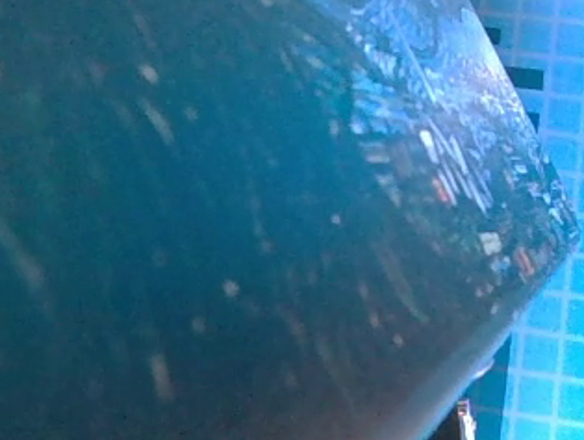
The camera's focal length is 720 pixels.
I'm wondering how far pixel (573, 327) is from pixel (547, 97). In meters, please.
roughly 0.218 m
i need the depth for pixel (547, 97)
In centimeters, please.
It's about 70.1 cm away.
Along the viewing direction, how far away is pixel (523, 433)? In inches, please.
Depth: 25.4 in.
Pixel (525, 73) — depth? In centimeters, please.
Looks like 70.7 cm.
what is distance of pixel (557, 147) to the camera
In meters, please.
Somewhere near 0.692 m.
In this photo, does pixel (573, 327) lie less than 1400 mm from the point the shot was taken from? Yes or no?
yes
